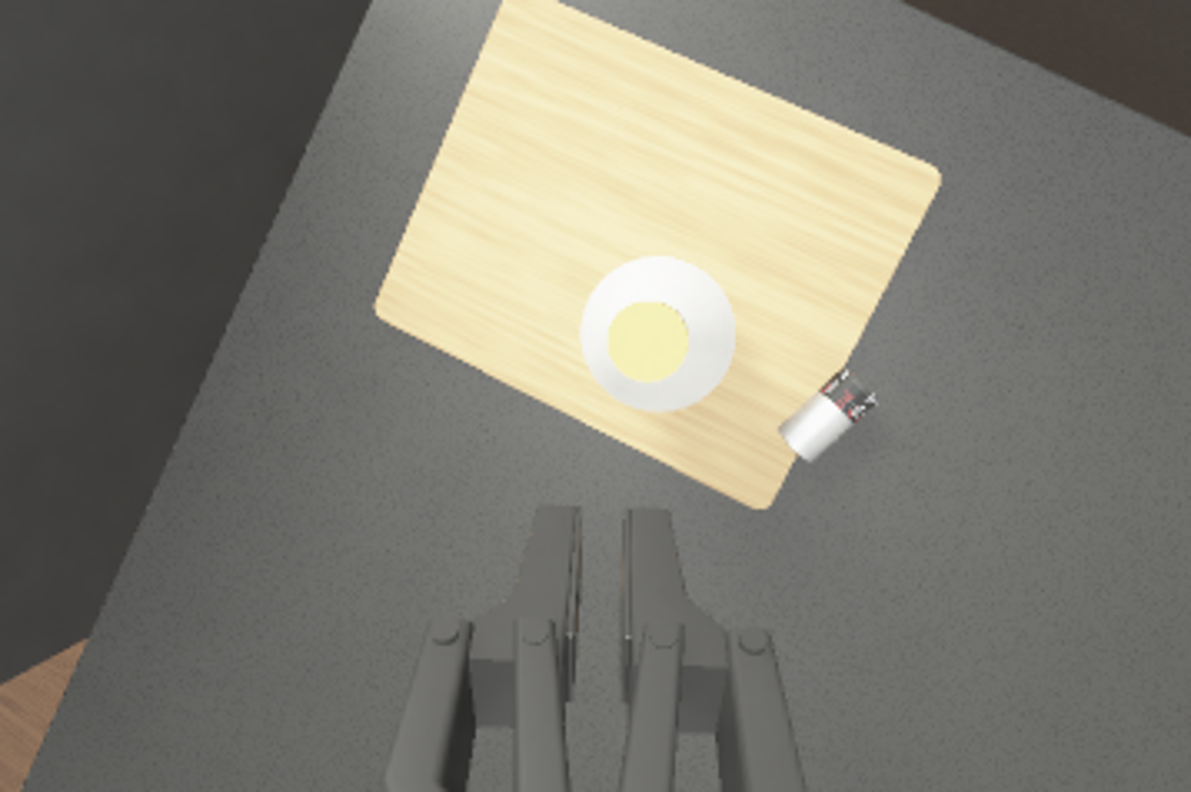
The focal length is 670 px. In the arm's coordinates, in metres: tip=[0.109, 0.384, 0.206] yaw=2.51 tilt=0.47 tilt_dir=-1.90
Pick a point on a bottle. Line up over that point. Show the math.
Bottle: pixel (657, 334)
Spot straight below the gripper: (670, 388)
Gap right in the picture ≈ 0.003 m
Gap up in the picture ≈ 0.040 m
Picture right, in the arm's axes = (cos(yaw), sin(yaw)) = (cos(2.51), sin(2.51)) = (-0.807, 0.590)
Picture up, in the arm's axes = (-sin(yaw), cos(yaw)) = (-0.590, -0.807)
Move = gap right · picture right + gap up · picture up = 0.003 · (-0.807, 0.590) + 0.040 · (-0.590, -0.807) = (-0.026, -0.031) m
Goal = tip + move = (0.109, 0.384) + (-0.026, -0.031) = (0.083, 0.353) m
Length of the move = √((-0.026)² + (-0.031)²) = 0.040 m
Lined up before the move (within 0.02 m)? 0.040 ≥ 0.02, so no
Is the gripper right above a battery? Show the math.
Battery: pixel (826, 414)
Spot straight below the gripper: (670, 388)
Gap right in the picture ≈ 0.085 m
Gap up in the picture ≈ -0.006 m
Picture right, in the arm's axes = (cos(yaw), sin(yaw)) = (cos(2.51), sin(2.51)) = (-0.807, 0.590)
Picture up, in the arm's axes = (-sin(yaw), cos(yaw)) = (-0.590, -0.807)
Move = gap right · picture right + gap up · picture up = 0.085 · (-0.807, 0.590) + (-0.006) · (-0.590, -0.807) = (-0.065, 0.055) m
Goal = tip + move = (0.109, 0.384) + (-0.065, 0.055) = (0.044, 0.439) m
Length of the move = √((-0.065)² + 0.055²) = 0.085 m
Lined up (within 0.02 m)? 0.085 ≥ 0.02, so no
